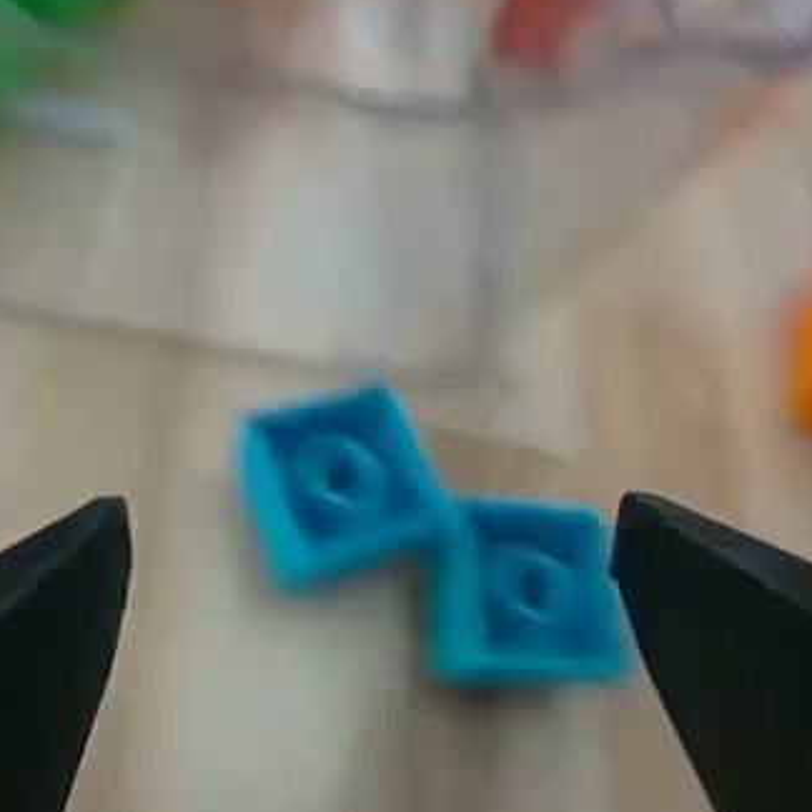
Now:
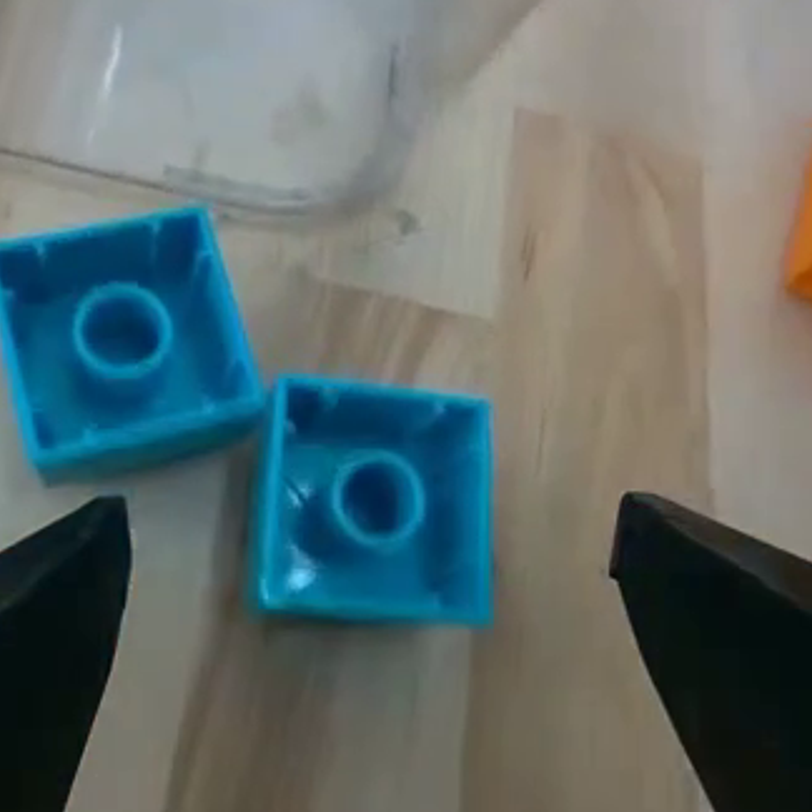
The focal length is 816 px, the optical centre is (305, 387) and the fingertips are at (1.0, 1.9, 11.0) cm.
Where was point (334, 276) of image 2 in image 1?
[463, 428]
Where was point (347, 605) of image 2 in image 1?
[513, 664]
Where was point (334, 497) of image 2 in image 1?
[504, 586]
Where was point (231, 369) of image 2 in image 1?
[411, 497]
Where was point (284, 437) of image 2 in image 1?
[463, 541]
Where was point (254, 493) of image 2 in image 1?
[434, 588]
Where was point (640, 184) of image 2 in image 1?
[670, 359]
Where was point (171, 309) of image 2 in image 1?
[375, 456]
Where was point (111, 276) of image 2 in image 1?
[330, 434]
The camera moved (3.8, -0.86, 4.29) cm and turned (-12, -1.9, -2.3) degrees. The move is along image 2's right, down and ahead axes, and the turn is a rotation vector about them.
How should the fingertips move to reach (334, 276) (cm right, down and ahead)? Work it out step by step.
Match in image 1: (463, 428)
Lens distortion: small
With the camera's turn undone = (463, 428) rotated by (12, 1.9, 2.3) degrees = (495, 263)
Parallax in x = 495 - 334 = 161 px
Pixels from centre = 495 - 305 = 190 px
Depth = (focal length · move right - pixels from centre · move ahead) / parallax = (816 · 3.8 - 190 · 4.29) / 161 = (3100.8 - 815.1) / 161 = 2285.7 / 161 = 14.2 cm
Right of the camera = (x - centre x) · depth / focal length = (334 - 305) · 14.2 / 816 = 0.5 cm
Down from the camera = (y - centre y) · depth / focal length = (276 - 387) · 14.2 / 816 = -1.9 cm
From the fingertips = (right, down, depth) - fingertips = (0.5, -1.9, 14.2) - (1.0, 1.9, 11.0) = (-0.5, -3.8, 3.2) cm
Between the fingers? no
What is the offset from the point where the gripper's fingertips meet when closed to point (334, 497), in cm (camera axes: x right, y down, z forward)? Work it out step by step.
Match in image 1: (504, 586)
Lens distortion: small
With the camera's turn undone = (504, 586) rotated by (12, 1.9, 2.3) degrees = (522, 420)
Parallax in x = 522 - 334 = 188 px
Pixels from centre = 522 - 305 = 217 px
Depth = (focal length · move right - pixels from centre · move ahead) / parallax = (816 · 3.8 - 217 · 4.29) / 188 = (3100.8 - 930.93) / 188 = 2169.87 / 188 = 11.5 cm
Right of the camera = (x - centre x) · depth / focal length = (334 - 305) · 11.5 / 816 = 0.4 cm
Down from the camera = (y - centre y) · depth / focal length = (497 - 387) · 11.5 / 816 = 1.6 cm
From the fingertips = (right, down, depth) - fingertips = (0.4, 1.6, 11.5) - (1.0, 1.9, 11.0) = (-0.6, -0.3, 0.5) cm
Between the fingers? maybe
